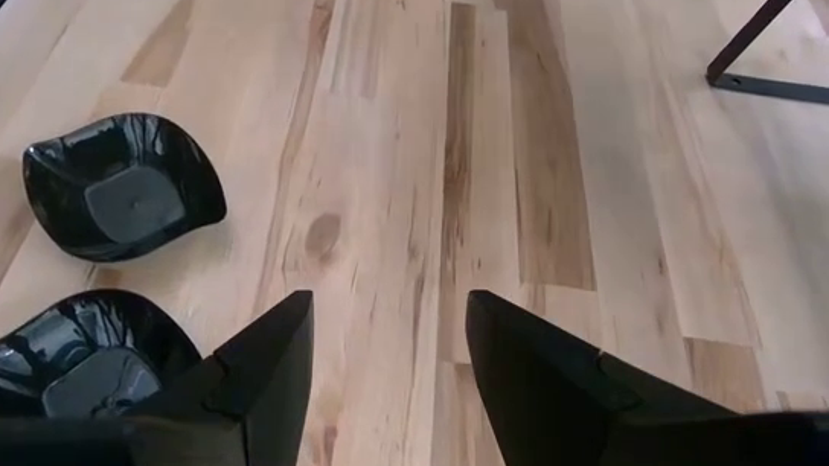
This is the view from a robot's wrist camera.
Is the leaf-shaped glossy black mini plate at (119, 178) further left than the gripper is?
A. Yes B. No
A. Yes
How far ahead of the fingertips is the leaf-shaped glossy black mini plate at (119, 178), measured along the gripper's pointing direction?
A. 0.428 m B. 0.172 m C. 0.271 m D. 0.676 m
B. 0.172 m
